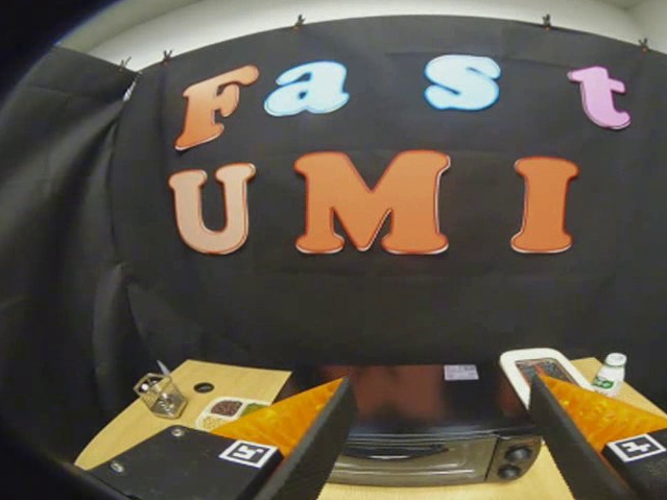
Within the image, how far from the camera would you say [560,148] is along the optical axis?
672 millimetres

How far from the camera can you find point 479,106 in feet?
2.306

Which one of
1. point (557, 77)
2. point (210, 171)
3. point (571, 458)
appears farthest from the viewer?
point (210, 171)

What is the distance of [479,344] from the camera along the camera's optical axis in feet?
2.657

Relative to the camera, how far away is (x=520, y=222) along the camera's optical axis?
731 mm

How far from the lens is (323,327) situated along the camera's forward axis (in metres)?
0.911

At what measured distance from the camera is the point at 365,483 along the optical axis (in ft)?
1.468

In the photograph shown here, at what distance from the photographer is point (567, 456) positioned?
0.238ft

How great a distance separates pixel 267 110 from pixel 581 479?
3.153ft

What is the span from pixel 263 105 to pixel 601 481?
979 millimetres

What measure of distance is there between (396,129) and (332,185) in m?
0.216

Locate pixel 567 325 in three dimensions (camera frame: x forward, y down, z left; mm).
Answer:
(738, 235, -614)

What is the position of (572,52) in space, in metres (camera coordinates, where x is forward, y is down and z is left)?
(0.607, -0.646, -0.578)

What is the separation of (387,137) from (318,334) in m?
0.612

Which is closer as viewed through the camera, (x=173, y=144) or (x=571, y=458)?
(x=571, y=458)

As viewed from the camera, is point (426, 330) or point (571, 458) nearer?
point (571, 458)

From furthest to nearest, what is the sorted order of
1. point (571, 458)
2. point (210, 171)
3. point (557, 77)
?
point (210, 171) → point (557, 77) → point (571, 458)

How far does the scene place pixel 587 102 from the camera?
0.625 metres

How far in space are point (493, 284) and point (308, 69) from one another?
2.651 ft

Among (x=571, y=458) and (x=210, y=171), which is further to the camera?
(x=210, y=171)

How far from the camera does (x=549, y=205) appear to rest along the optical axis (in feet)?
2.307

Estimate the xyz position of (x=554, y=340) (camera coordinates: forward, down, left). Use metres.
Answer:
(0.753, 0.288, -0.586)

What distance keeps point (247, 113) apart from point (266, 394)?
83.8 cm
